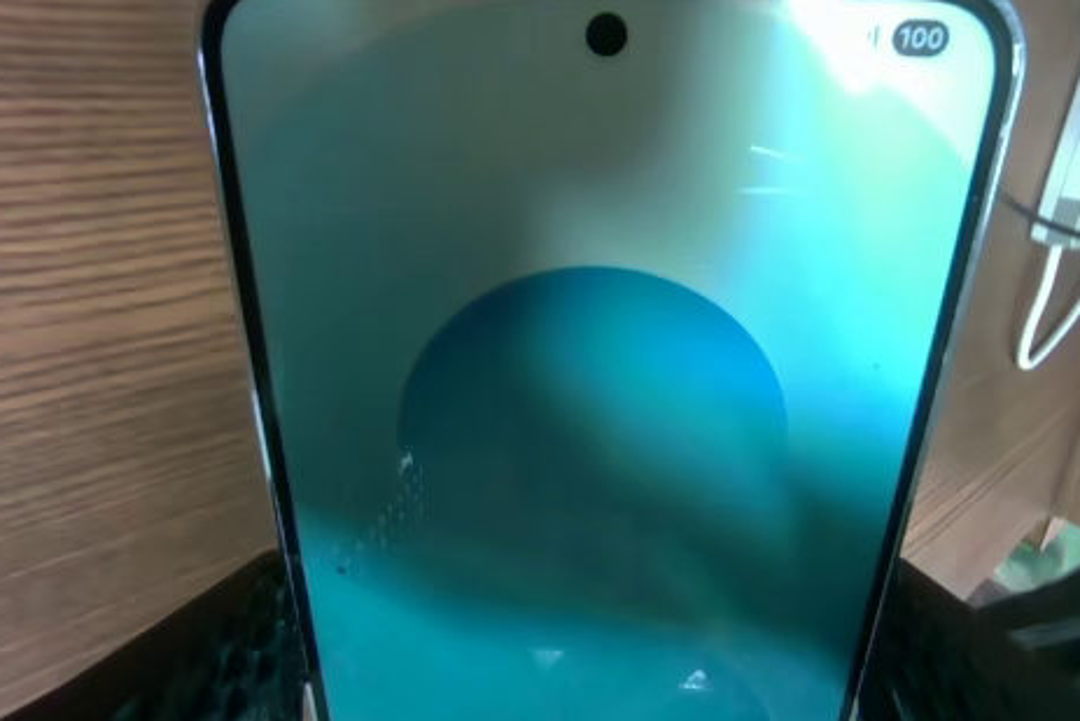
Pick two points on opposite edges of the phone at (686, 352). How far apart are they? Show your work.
Actual size ~ 6.8 cm
Edge pixels: (250, 352), (945, 352)
Apparent size = 945 - 250 = 695 px
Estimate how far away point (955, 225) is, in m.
0.070
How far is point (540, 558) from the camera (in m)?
0.082
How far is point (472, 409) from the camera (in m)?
0.076
